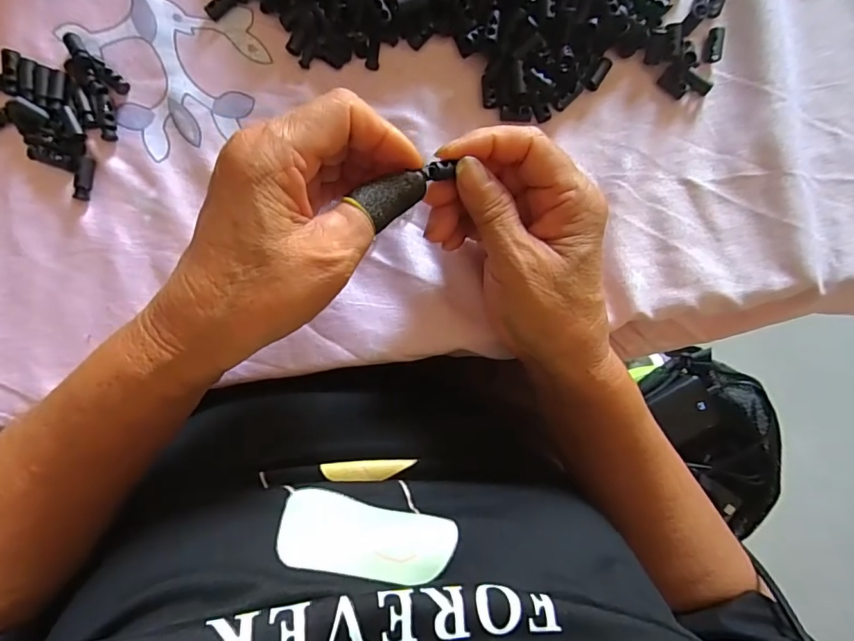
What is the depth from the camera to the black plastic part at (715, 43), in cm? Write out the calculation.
Edge pixels: (716, 26), (711, 63)
Real size across the line of sight ≈ 2.3 cm
Size in pixels = sqrt((716 - 711)^2 + (63 - 26)^2) = 37 px
Focal length ≈ 490 px
Distance from the camera = focal length * real size / size in pixels = 490 * 2.3 / 37 = 30.5 cm
